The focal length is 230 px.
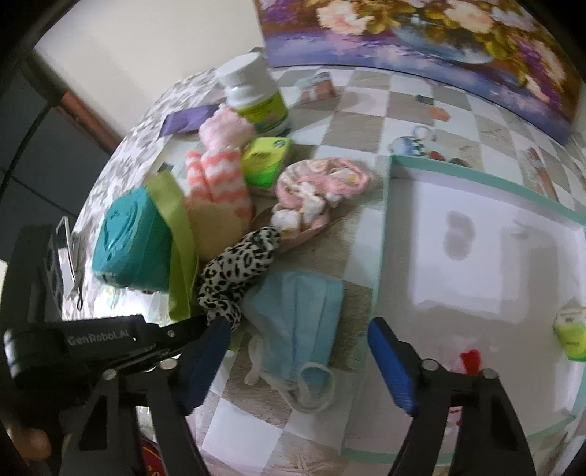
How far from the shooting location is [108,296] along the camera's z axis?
22.8 centimetres

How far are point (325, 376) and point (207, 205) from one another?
0.165 metres

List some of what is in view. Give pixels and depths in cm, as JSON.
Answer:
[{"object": "green label", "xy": [263, 114], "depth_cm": 20.5}, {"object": "leopard-print scrunchie", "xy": [238, 271], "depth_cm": 14.8}, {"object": "bag", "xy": [128, 241], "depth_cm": 12.9}, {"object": "fluffy pink sock", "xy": [227, 128], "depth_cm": 20.0}, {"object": "light blue face mask", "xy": [296, 314], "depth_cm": 15.5}, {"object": "purple book", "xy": [186, 119], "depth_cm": 27.1}]

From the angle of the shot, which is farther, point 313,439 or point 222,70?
point 222,70

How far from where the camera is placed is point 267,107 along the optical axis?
199 mm

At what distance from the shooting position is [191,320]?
5.43 inches

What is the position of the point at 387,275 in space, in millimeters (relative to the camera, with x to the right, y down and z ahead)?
(70, 14, 163)

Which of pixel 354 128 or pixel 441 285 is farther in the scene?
pixel 354 128

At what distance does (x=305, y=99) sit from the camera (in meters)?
0.258

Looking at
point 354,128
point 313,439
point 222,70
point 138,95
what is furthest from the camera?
point 138,95

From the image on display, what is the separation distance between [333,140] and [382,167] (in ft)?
0.207

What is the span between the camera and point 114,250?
0.130 metres

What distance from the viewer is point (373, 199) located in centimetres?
18.8

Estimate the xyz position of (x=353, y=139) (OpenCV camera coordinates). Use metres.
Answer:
(0.061, -0.129, 0.214)

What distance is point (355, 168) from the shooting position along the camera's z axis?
17.7 centimetres

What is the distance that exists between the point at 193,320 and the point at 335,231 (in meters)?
0.131

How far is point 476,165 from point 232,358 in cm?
31.0

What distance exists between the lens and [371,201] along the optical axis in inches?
7.40
